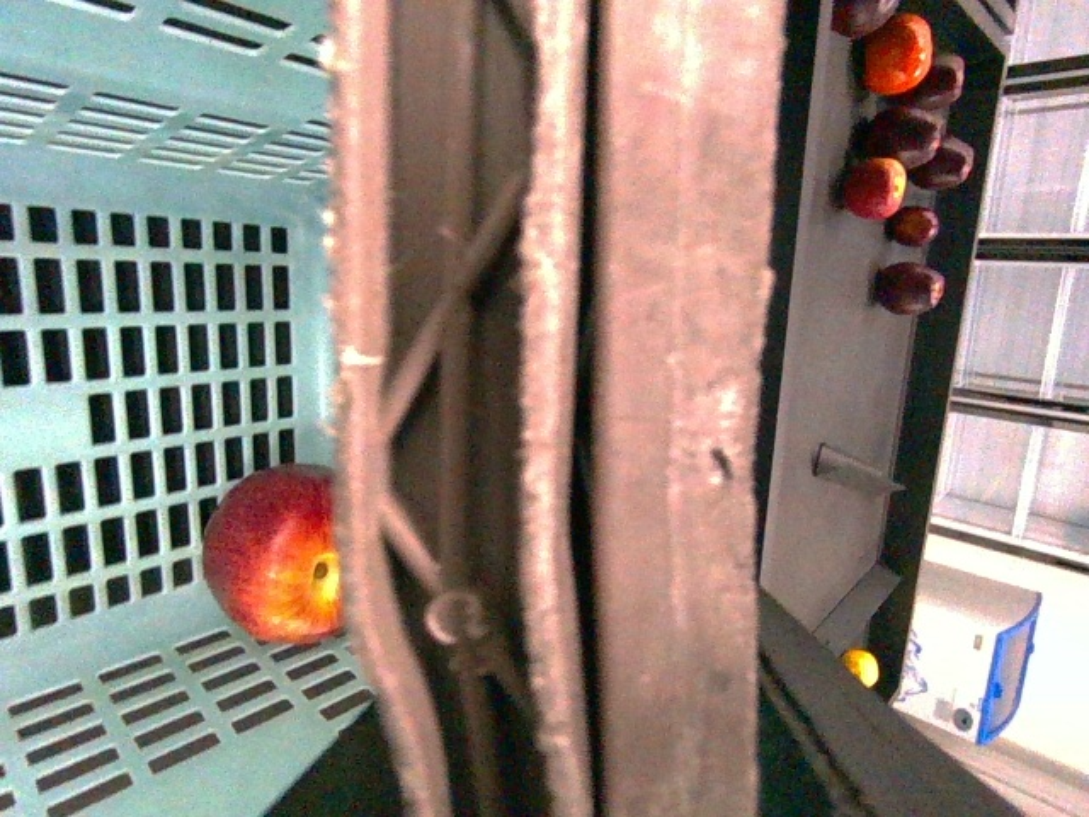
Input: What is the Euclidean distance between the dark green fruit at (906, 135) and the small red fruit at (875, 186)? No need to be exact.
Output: 9 cm
